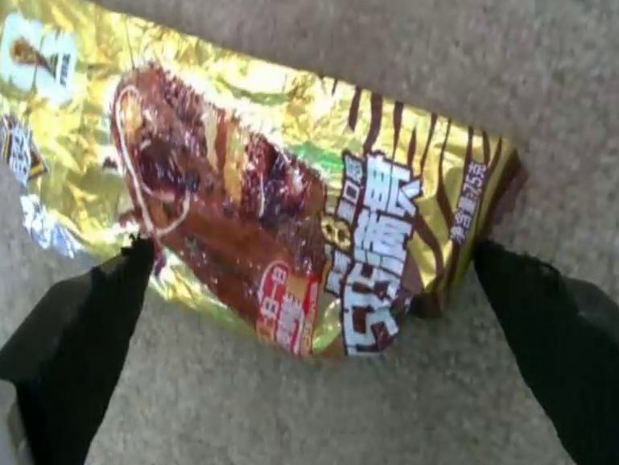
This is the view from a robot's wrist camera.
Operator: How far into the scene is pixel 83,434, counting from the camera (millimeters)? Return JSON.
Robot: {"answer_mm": 82}
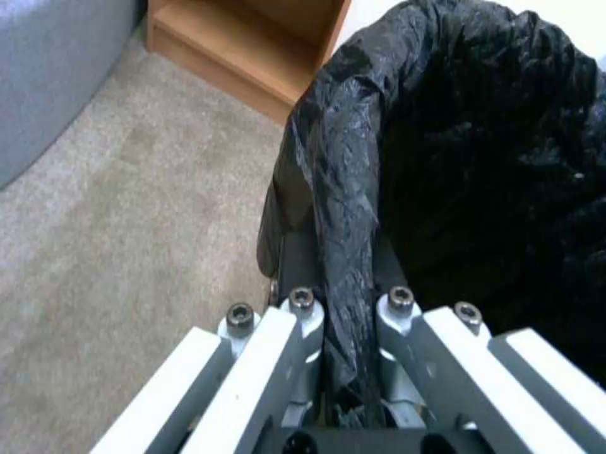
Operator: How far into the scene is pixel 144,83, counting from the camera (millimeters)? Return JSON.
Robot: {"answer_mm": 649}
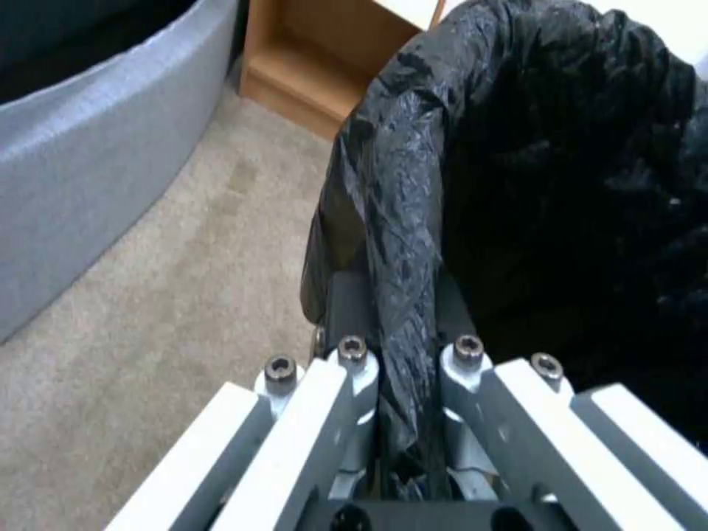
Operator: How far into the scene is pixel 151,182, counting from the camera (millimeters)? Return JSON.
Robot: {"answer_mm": 566}
